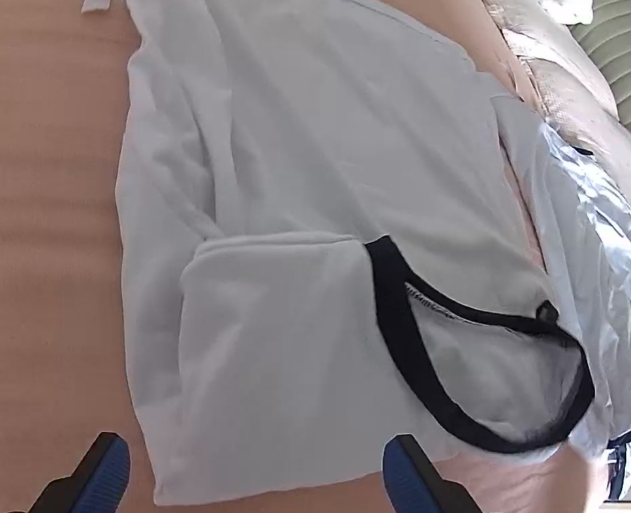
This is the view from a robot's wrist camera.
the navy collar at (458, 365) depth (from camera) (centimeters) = 20.7
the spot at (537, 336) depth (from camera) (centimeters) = 25.7
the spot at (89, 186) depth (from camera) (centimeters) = 13.8
